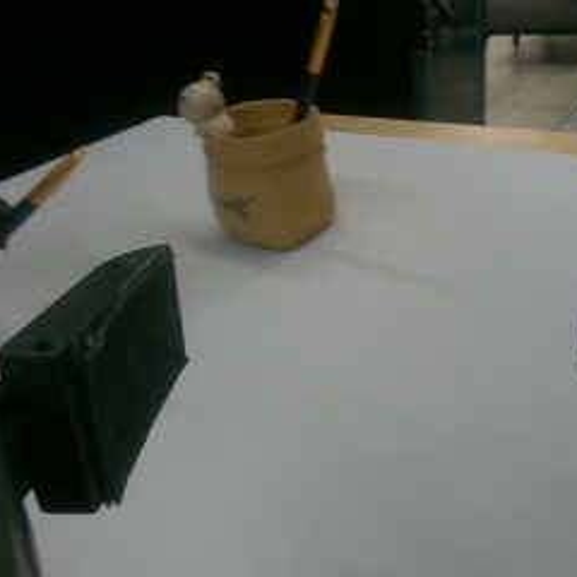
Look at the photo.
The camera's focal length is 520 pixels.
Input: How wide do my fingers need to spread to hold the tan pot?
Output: 7.3 cm
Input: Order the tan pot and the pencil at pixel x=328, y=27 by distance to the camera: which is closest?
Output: The pencil
